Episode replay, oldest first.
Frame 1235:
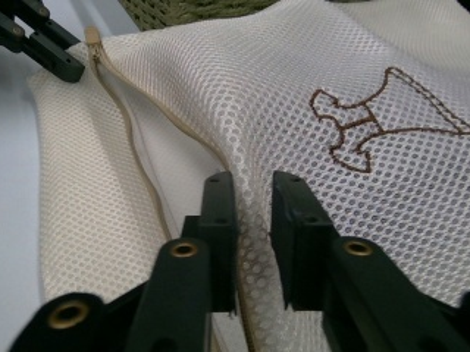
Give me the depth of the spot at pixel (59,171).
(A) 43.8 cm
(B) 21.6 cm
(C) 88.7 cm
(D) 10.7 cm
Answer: (B) 21.6 cm
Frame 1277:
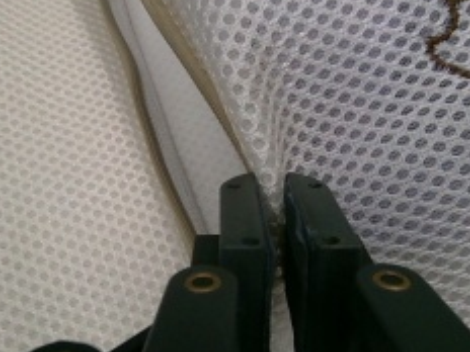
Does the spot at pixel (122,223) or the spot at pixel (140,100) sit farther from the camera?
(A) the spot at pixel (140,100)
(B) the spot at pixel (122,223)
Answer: (A) the spot at pixel (140,100)
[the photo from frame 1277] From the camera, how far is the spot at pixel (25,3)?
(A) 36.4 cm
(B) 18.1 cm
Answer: (B) 18.1 cm
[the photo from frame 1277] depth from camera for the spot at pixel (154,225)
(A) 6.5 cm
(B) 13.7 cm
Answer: (B) 13.7 cm
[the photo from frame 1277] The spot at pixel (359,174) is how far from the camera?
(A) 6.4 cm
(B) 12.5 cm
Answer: (B) 12.5 cm
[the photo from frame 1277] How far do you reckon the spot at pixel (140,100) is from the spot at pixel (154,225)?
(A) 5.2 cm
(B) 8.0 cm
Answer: (A) 5.2 cm
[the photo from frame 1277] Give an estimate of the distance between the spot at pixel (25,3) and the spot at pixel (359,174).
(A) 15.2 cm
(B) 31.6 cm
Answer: (A) 15.2 cm
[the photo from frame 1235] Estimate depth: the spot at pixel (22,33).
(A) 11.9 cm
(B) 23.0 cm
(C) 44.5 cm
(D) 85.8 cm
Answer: (B) 23.0 cm
